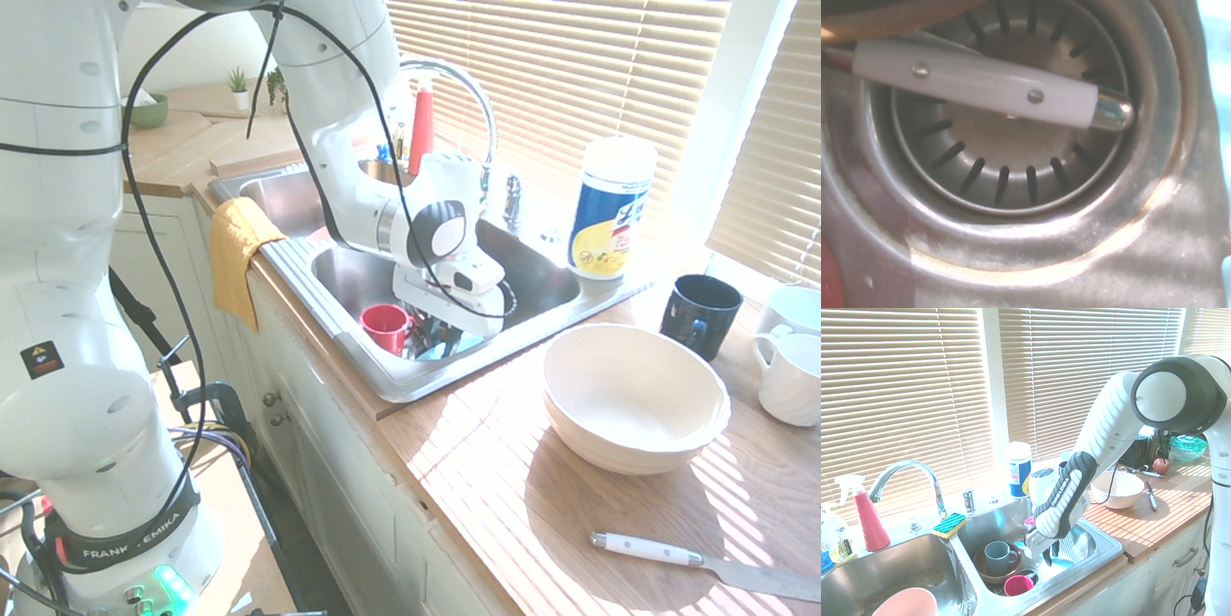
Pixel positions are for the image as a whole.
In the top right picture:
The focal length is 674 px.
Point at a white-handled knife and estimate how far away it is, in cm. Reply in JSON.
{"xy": [991, 85], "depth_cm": 20.3}
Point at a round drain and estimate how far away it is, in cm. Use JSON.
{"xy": [1007, 130], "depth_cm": 22.1}
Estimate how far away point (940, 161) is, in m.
0.22
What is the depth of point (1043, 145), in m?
0.23
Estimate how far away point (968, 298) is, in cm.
20.9
